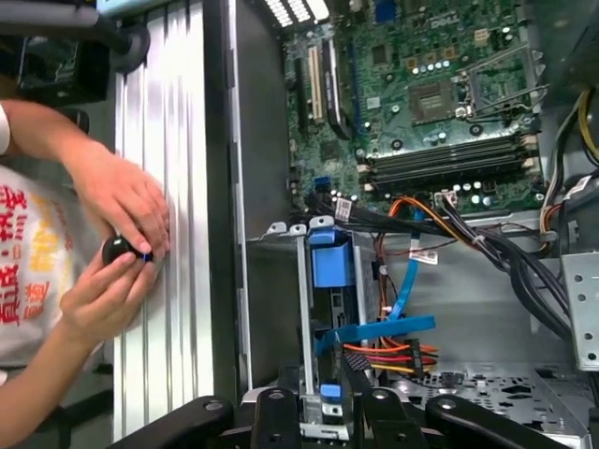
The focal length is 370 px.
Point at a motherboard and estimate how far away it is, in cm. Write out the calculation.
Pixel: (415, 97)
Edges: (287, 107), (539, 107)
Apparent size = 539 - 287 = 252 px
Physical size ~ 25.5 cm
Depth = focal length * physical size / apparent size = 370 * 25.5 / 252 = 37.4 cm
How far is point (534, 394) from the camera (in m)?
0.280
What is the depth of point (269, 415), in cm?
10.1
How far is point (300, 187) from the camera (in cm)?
41.6
